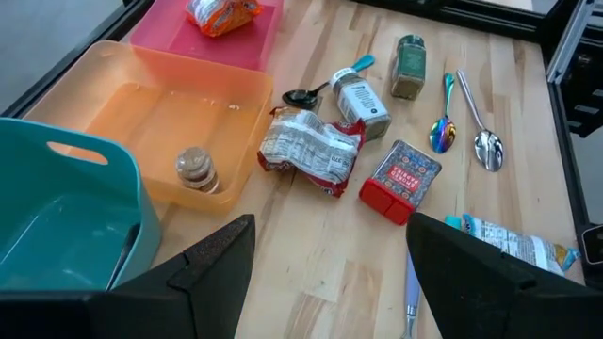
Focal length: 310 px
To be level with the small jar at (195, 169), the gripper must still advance 22 centimetres.
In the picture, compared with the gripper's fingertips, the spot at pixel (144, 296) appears lower.
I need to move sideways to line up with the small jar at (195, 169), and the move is 13 centimetres to the left.
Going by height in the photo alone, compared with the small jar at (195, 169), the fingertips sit lower.
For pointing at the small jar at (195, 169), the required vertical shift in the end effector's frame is down.
